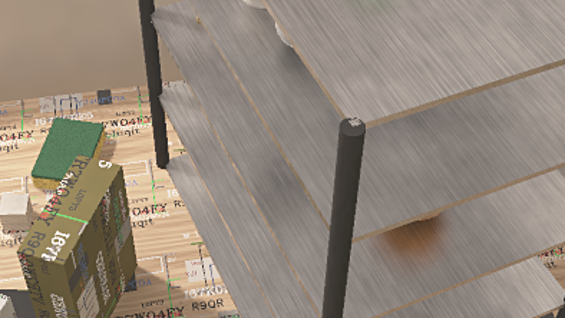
Say how far the sponge at (65, 149) is from pixel (192, 185). A rough figure will do.

0.2 metres

Based on this photo, what's the distance between pixel (266, 315) and pixel (182, 122)?
a) 0.2 metres b) 0.3 metres

b

How far away does the sponge at (65, 149) sit from the point where this was shot?
a) 0.6 metres b) 1.4 metres c) 0.9 metres

b

From where the camera sits, does pixel (243, 208) lie nearer than pixel (192, 185)?
a) Yes b) No

a

Can you tell how far pixel (191, 146) is from the camera?
a) 11.2 metres b) 5.4 metres c) 2.6 metres d) 1.2 metres

d

please estimate depth for pixel (182, 122)
a) 1.9 metres b) 1.3 metres

b

Range to pixel (158, 25)?
a) 3.1 metres b) 1.2 metres c) 0.7 metres d) 1.9 metres

b

What's the depth to pixel (6, 212)?
a) 0.6 metres b) 2.8 metres c) 6.2 metres d) 1.3 metres

d

